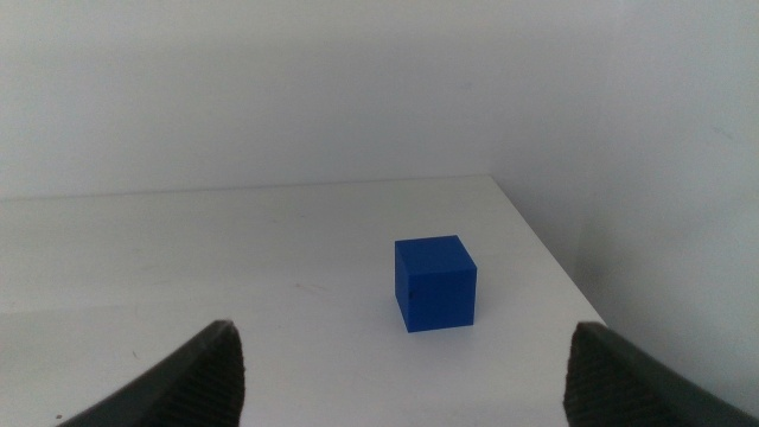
How deep is the blue cube @ (433, 282) relative to the fingertips, in the gripper's pointing direction? Answer in a sentence. I'd say 24.1 cm.
How far do I need to slide sideways to line up with the blue cube @ (433, 282)? Answer in a sentence. I'd say 3.1 cm right.
